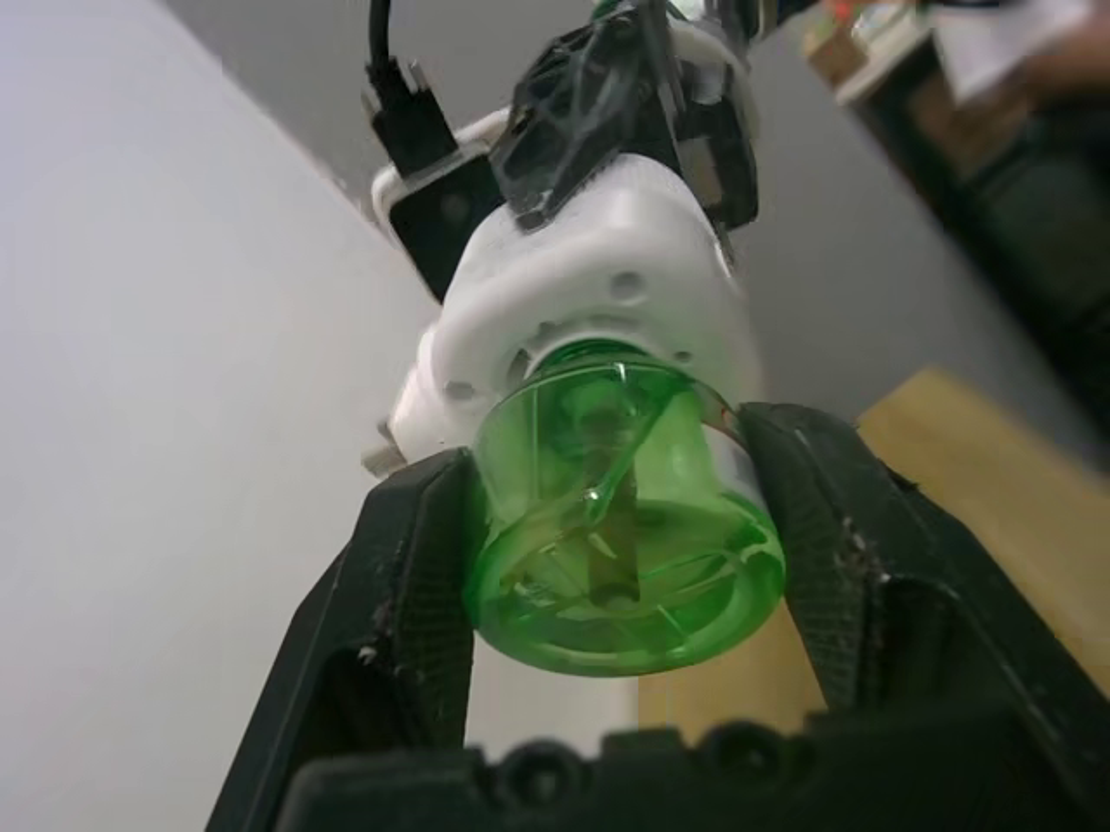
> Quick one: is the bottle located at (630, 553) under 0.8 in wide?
Nope.
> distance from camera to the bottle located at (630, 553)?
3.4 in.
